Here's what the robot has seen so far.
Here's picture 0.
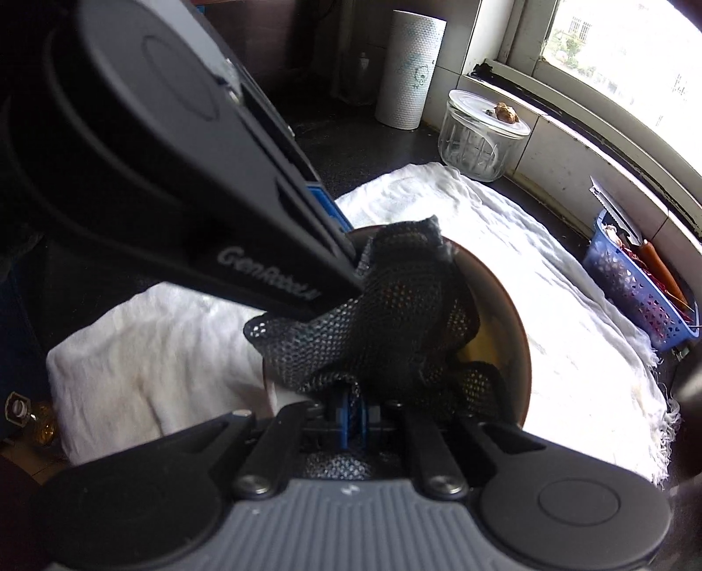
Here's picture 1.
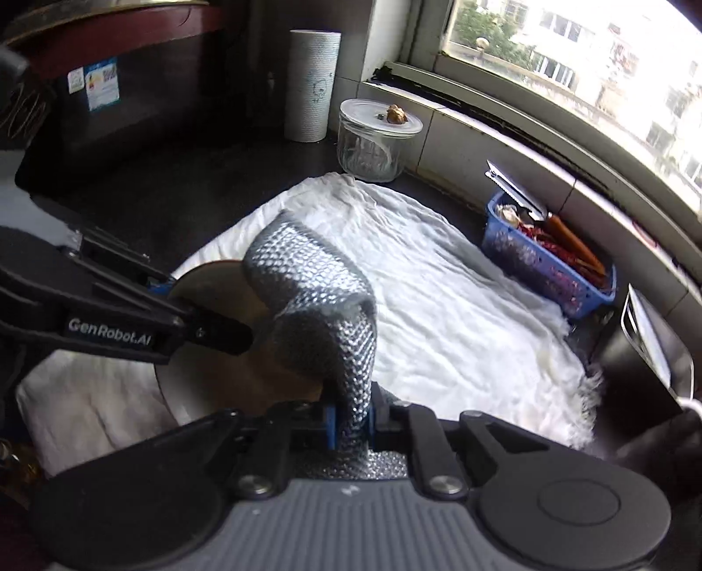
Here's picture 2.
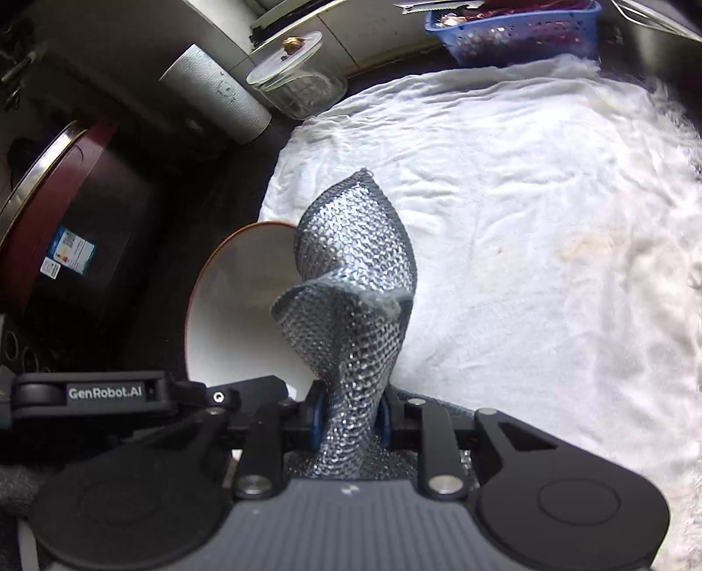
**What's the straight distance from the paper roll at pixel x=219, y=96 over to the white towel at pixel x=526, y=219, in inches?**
approx. 16.3 inches

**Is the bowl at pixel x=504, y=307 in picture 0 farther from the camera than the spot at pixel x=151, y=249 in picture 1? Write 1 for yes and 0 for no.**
0

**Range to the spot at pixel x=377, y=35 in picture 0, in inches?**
approx. 14.3 inches

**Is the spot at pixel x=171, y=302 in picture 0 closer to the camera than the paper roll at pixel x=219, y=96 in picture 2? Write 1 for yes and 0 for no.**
1

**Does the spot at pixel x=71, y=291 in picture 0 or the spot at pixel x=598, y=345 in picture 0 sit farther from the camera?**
the spot at pixel x=598, y=345 in picture 0

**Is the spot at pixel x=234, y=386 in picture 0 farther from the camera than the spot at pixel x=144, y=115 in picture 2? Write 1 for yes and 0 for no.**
0

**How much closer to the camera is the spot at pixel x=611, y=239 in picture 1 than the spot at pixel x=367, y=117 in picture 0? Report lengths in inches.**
5.2 inches

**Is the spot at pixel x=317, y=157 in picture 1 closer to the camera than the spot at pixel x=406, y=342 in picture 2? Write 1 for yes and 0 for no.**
0

